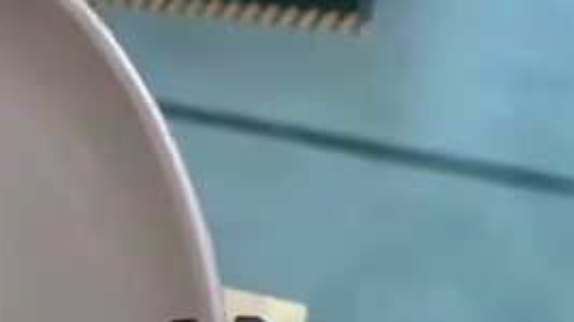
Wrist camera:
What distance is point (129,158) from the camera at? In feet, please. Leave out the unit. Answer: 0.4
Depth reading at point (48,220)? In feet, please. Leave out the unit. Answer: 0.4
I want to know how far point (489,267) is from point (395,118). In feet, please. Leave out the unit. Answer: 1.8
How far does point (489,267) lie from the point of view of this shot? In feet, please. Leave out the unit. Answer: 5.6
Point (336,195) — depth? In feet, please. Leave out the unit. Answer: 6.0
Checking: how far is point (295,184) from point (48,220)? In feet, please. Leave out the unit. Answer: 5.7
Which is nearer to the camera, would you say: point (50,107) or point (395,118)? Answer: point (50,107)
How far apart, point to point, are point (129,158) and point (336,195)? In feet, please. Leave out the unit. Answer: 5.7
